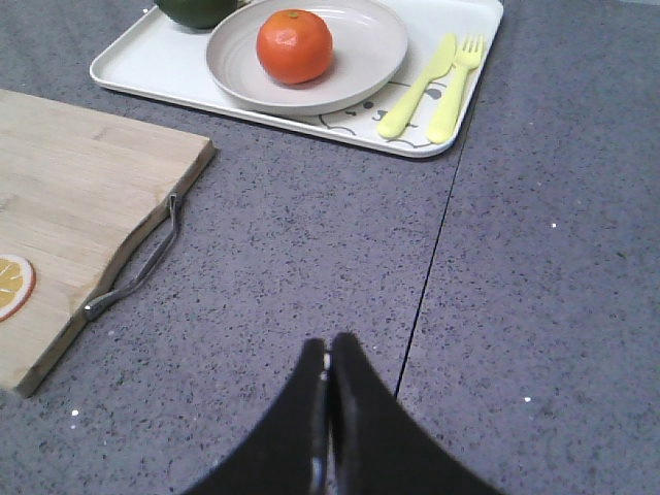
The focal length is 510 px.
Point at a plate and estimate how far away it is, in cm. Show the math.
Location: (369, 36)
Endpoints: (206, 57), (403, 57)
Size in the image = 403 − 206 = 197 px
Real size ≈ 19.2 cm
Distance = focal length × real size ÷ size in the image = 510 × 19.2 ÷ 197 = 49.7 cm
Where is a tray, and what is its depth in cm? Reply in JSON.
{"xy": [157, 62], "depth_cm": 54.0}
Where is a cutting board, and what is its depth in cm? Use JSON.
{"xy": [90, 177], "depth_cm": 41.8}
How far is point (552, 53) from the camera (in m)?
0.519
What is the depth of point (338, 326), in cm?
33.9
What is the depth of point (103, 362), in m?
0.332
